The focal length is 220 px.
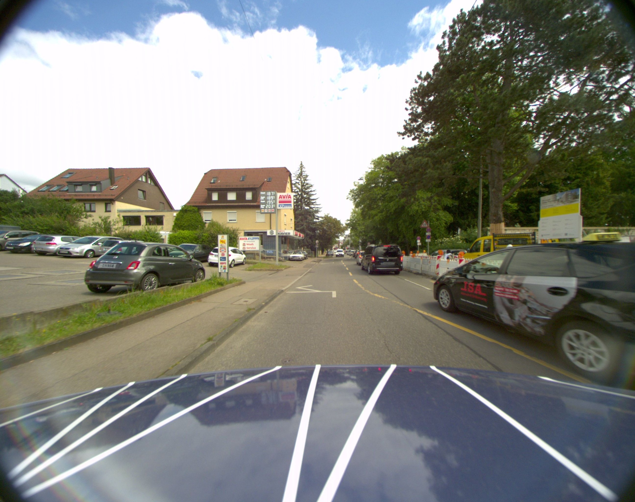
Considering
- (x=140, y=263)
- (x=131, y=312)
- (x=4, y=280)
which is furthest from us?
(x=4, y=280)

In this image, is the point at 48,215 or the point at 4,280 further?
the point at 48,215

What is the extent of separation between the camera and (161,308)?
5.46m

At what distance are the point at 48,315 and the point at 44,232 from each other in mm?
24564

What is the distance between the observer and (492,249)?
38.5 feet

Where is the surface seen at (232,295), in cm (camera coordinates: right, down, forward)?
(-308, 150, 794)

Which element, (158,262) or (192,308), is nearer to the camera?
(192,308)

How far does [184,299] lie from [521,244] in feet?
50.6

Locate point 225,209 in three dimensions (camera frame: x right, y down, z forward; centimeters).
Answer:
(-1211, -578, 2914)

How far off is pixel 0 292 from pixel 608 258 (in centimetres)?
1338

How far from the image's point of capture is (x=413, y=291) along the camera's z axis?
27.8ft

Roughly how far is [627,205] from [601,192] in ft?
17.8

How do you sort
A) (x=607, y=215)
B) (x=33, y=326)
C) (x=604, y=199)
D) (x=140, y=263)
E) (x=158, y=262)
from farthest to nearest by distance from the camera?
(x=607, y=215) > (x=604, y=199) > (x=158, y=262) > (x=140, y=263) > (x=33, y=326)

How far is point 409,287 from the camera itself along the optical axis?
30.4 feet

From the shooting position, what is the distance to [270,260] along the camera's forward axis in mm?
27334

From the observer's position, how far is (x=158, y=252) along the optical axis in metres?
6.77

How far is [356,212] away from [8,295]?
227 ft

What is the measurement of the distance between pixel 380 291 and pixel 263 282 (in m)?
6.18

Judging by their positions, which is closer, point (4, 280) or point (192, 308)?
point (192, 308)

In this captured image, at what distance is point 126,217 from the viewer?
30.1 meters

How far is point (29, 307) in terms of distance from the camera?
201 inches

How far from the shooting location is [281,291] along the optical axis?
8.96 meters

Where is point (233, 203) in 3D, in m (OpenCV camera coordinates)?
(-11.05, -6.50, 29.03)
